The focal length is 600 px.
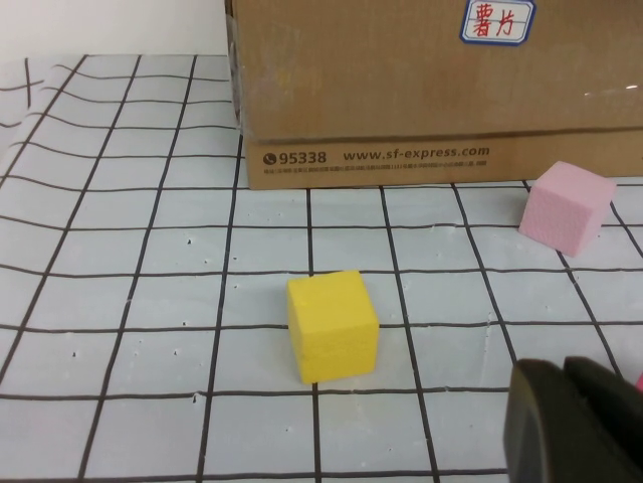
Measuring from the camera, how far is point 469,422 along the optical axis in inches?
10.71

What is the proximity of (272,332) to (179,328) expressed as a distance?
4.8 centimetres

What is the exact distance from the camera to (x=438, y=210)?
0.389 m

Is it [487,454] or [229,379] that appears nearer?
[487,454]

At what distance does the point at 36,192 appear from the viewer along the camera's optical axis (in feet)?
1.293

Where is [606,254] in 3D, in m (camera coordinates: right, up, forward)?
(0.169, -0.003, 0.360)

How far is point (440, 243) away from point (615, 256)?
10.1cm

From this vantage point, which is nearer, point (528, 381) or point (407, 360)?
point (528, 381)

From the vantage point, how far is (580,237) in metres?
0.347

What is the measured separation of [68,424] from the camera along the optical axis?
271 millimetres

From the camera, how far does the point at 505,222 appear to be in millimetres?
381

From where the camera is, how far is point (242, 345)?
11.94 inches

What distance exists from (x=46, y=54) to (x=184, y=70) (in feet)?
0.415

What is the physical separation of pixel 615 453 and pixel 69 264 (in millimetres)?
322

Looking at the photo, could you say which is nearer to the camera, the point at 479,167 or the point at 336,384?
the point at 336,384

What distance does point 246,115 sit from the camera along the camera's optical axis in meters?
0.358

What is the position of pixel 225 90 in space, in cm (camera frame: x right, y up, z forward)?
(-7.8, 13.4, 51.2)

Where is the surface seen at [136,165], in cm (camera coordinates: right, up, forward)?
(-12.7, 5.8, 42.4)

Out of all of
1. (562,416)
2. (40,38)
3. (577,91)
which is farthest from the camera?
(40,38)

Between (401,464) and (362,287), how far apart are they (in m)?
0.079

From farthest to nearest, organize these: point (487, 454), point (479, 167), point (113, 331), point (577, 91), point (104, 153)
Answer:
point (104, 153) > point (479, 167) > point (577, 91) > point (113, 331) > point (487, 454)

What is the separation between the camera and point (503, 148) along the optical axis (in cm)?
39.2

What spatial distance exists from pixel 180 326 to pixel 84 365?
0.158ft
